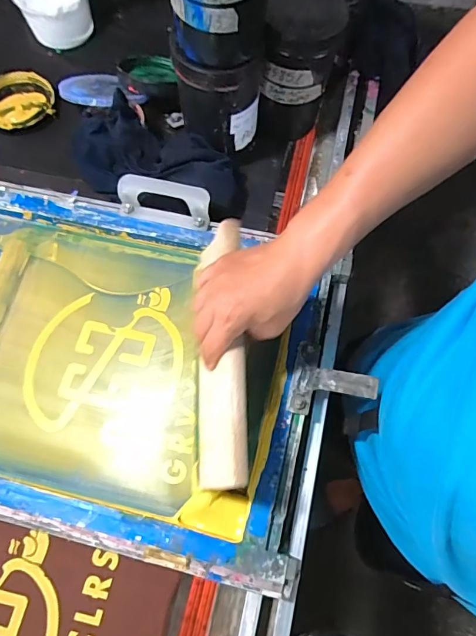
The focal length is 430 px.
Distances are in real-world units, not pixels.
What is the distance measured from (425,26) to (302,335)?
607 millimetres

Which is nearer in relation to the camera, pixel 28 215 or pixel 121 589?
pixel 121 589

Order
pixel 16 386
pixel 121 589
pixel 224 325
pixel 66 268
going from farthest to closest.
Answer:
pixel 66 268 → pixel 16 386 → pixel 121 589 → pixel 224 325

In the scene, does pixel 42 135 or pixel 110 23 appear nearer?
pixel 42 135

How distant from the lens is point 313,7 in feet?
1.75

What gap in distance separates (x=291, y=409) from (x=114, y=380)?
21.7cm

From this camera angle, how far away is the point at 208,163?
59.7cm

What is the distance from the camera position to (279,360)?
0.49m

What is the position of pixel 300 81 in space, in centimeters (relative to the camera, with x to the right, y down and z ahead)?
(8.1, -30.4, 57.1)

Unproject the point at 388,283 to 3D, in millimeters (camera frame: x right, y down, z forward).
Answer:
(511, -113, 1459)

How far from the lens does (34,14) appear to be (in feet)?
2.25

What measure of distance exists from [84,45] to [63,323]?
51.4 centimetres

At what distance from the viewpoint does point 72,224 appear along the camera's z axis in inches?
23.16

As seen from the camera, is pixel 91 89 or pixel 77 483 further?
pixel 91 89

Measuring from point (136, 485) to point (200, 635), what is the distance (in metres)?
0.41

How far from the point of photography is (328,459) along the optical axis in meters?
1.21

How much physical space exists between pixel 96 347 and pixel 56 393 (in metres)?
0.07

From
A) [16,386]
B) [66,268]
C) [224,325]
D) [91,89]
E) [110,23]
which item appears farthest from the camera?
[110,23]

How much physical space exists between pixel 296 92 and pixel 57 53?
426 millimetres

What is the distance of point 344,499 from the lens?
1.20 metres

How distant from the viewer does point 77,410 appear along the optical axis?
508 mm

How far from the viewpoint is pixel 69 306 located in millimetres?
556

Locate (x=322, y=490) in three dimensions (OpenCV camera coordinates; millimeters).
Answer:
(244, 499, 1215)
